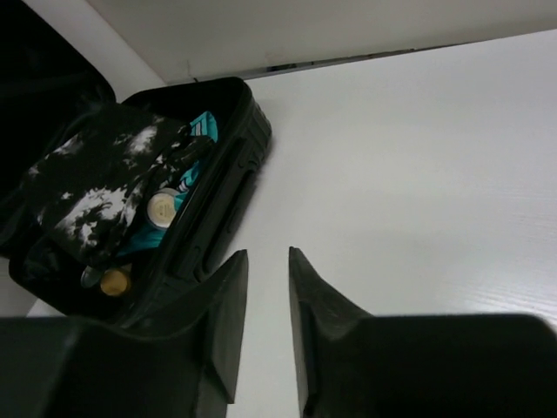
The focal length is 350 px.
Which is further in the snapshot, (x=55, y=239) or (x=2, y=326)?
(x=55, y=239)

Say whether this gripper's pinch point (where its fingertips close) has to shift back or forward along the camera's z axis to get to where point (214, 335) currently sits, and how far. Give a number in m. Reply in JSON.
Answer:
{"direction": "back", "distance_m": 0.068}

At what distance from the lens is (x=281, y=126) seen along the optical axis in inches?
23.77

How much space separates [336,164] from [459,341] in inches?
18.86

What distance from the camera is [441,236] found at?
1.229ft

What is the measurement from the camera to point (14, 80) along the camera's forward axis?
0.608 m

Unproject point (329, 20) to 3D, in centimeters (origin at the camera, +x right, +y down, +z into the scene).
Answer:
(8.4, -32.4, 58.0)

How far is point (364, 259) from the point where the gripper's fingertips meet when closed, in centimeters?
27.6

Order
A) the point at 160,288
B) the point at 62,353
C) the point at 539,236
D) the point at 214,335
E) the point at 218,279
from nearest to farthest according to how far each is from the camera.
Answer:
the point at 62,353
the point at 214,335
the point at 218,279
the point at 539,236
the point at 160,288

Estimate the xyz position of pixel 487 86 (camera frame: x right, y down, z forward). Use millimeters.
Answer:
(272, -164, 446)

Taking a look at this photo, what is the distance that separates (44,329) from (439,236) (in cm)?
39.6

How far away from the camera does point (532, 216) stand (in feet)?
1.123

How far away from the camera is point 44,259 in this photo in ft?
1.941

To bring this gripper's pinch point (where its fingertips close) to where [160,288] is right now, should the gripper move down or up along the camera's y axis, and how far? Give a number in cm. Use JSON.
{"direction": "down", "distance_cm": 7.3}

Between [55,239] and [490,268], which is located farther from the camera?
[55,239]

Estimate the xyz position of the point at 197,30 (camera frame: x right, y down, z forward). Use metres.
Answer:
(-0.172, -0.379, 0.713)

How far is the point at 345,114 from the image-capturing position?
54.4 centimetres

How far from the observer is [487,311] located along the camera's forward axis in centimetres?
31.9

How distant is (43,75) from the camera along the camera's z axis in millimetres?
639

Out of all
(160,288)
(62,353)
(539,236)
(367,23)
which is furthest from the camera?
(367,23)

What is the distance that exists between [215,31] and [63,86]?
0.318 meters

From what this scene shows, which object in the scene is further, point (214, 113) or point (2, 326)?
point (214, 113)

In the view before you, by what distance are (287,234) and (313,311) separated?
396 mm

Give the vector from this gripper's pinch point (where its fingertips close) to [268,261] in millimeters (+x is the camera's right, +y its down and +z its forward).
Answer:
(-11, 48, 316)

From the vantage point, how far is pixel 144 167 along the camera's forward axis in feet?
1.750

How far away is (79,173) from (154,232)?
182 mm

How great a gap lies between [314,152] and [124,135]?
33.9 cm
